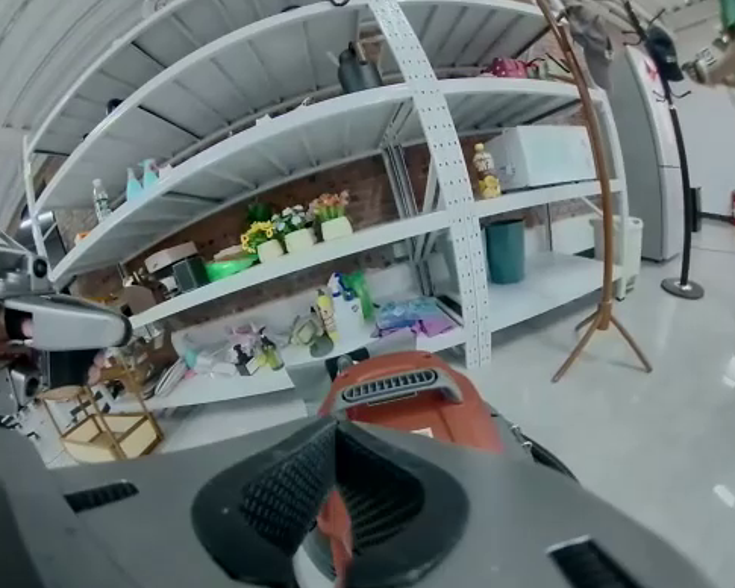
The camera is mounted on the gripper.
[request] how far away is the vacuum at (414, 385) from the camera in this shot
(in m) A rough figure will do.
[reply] About 0.23 meters
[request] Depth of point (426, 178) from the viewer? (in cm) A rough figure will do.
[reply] About 128 centimeters
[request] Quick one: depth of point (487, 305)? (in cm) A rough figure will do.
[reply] About 80 centimeters
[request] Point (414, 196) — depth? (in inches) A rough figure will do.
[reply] About 48 inches
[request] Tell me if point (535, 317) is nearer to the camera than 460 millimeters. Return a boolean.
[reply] False
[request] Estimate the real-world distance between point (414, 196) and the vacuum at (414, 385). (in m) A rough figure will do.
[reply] About 1.20 meters
